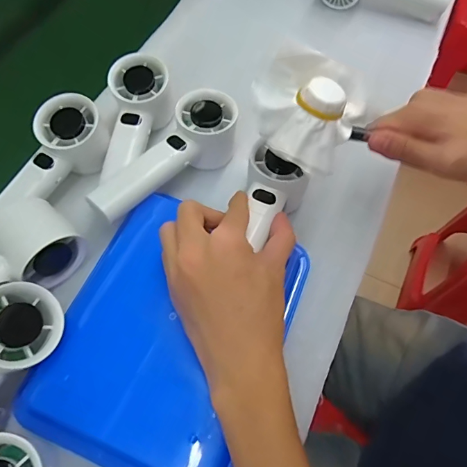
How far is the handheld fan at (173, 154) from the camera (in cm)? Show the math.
Edges: (230, 96), (110, 223)
Actual size: about 16.1 cm
Size in pixels = sqrt((230 - 110)^2 + (223 - 96)^2) = 175 px
Focal length: about 410 px
Distance = focal length * actual size / size in pixels = 410 * 16.1 / 175 = 37.7 cm
